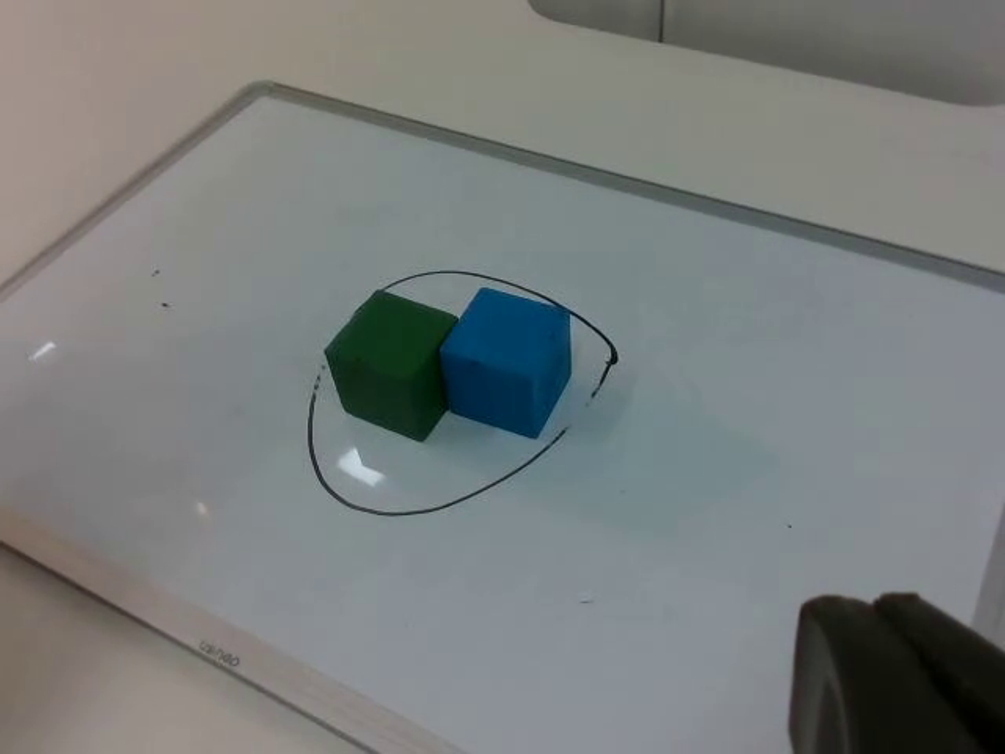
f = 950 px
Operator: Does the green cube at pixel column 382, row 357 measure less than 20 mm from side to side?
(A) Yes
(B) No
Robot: B
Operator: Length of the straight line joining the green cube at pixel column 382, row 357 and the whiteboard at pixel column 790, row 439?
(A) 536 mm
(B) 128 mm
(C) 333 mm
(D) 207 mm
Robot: D
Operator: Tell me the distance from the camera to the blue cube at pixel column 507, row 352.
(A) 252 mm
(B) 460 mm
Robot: B
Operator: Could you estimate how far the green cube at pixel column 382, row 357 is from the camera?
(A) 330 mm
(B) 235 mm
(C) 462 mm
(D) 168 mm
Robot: C
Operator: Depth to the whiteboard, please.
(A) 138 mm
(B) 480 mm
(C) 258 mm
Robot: B
